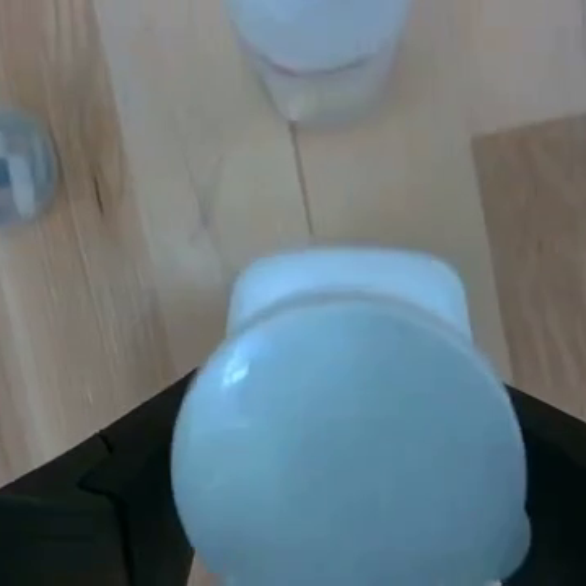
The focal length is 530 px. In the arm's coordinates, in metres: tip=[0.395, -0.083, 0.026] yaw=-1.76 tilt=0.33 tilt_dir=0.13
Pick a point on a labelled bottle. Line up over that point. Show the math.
Labelled bottle: pixel (347, 437)
Where the gripper would land: (329, 390)
Error right in the image ≈ 0.003 m
Error up in the image ≈ 0.005 m (as if seen from straight overhead; perspective puts the point's pixel below the landing spot)
Image right, in the arm's axes = (cos(yaw), sin(yaw)) = (cos(-1.76), sin(-1.76)) = (-0.188, -0.982)
Image up, in the arm's axes = (-sin(yaw), cos(yaw)) = (0.982, -0.188)
Move = error right × image right + error up × image up = 0.003 × (-0.188, -0.982) + 0.005 × (0.982, -0.188) = (0.004, -0.004) m
New position = tip + move = (0.395, -0.083) + (0.004, -0.004) = (0.399, -0.087) m
Distance to move = √(0.004² + (-0.004)²) = 0.006 m
Already lined up (within 0.02 m)? 0.006 < 0.02, so yes
